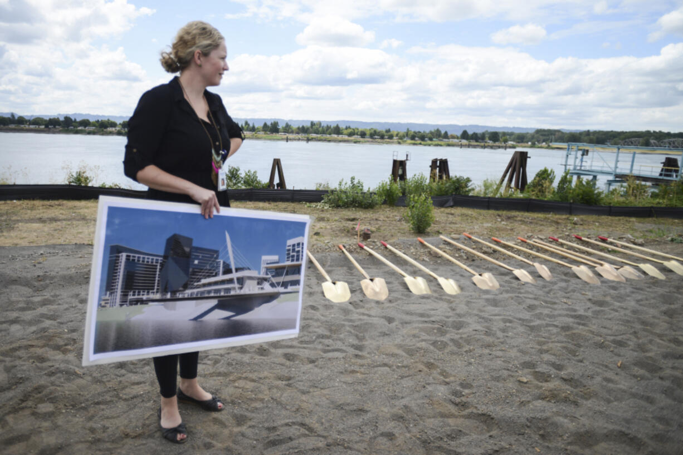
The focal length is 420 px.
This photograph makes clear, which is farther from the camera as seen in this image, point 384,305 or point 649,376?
point 384,305

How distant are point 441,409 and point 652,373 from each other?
1.85m

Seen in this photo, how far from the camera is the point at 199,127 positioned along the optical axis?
2064 mm

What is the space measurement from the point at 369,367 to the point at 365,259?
322 centimetres

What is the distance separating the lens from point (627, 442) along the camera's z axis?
2.49 m

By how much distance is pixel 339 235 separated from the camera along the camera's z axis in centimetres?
797

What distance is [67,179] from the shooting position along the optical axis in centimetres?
1266

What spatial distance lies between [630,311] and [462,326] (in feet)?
6.74

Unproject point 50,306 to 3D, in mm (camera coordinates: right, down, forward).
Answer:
(-2830, 772, 4113)

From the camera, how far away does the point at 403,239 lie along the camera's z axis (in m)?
7.46

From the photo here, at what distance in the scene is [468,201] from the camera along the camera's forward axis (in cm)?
1222

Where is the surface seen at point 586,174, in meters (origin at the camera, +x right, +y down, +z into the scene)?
(14.77, -3.18, 25.52)

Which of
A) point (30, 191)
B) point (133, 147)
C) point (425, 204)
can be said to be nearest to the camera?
point (133, 147)

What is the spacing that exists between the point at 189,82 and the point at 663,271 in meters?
7.08

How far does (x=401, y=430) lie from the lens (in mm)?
2537

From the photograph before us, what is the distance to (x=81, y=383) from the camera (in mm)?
2887

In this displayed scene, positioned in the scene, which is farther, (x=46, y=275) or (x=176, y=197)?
(x=46, y=275)

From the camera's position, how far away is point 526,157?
52.6 feet

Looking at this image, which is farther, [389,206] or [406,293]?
[389,206]

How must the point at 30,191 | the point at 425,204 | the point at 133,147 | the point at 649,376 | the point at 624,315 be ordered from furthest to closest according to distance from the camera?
1. the point at 30,191
2. the point at 425,204
3. the point at 624,315
4. the point at 649,376
5. the point at 133,147

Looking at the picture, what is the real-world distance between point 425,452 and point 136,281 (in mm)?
1776

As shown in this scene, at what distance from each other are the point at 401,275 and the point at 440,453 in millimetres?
3496

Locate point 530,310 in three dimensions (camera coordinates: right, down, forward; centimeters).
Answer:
(204, 89, 455)
